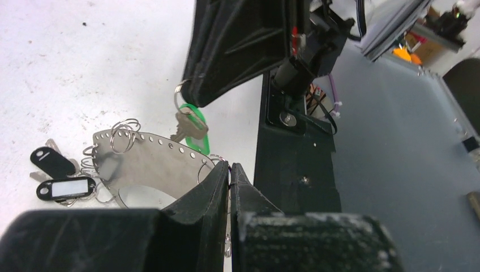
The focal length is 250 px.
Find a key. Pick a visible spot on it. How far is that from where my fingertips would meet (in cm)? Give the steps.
Where the fingertips would meet: at (230, 167), depth ≈ 14.9 cm
Key: at (192, 127), depth ≈ 16.8 cm
Ahead = object depth − fingertip depth = 16.8 − 14.9 = 1.9 cm
Right of the fingertips ≈ -2.6 cm
Down from the fingertips ≈ -2.5 cm
Distance = √(ahead² + right² + down²) = √(1.9² + (-2.6)² + (-2.5)²) = 4.1 cm
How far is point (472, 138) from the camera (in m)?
0.557
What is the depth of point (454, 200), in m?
0.438
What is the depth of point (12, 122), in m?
0.264
